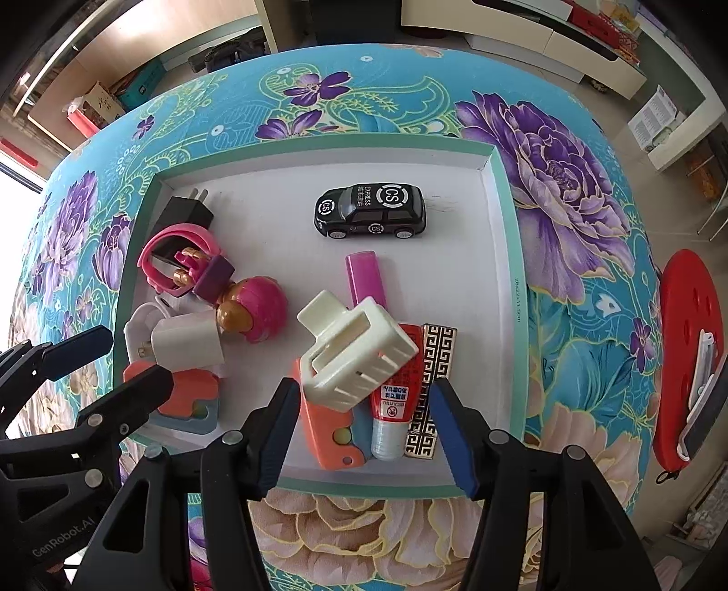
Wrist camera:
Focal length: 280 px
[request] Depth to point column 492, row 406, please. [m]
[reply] roughly 0.160 meters
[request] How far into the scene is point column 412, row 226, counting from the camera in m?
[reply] roughly 0.166 meters
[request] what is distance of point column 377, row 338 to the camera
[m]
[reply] roughly 0.117 meters
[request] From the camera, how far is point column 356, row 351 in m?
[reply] roughly 0.119 meters
